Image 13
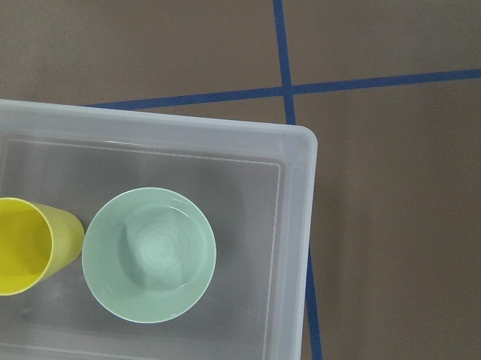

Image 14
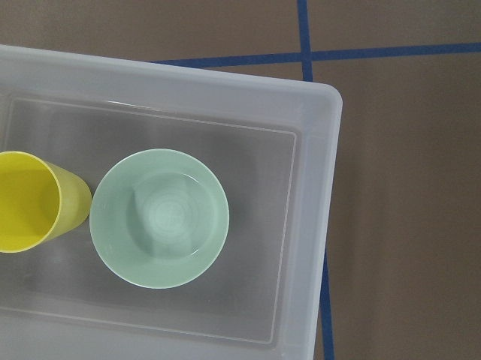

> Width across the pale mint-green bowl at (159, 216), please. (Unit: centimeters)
11.9cm or so.
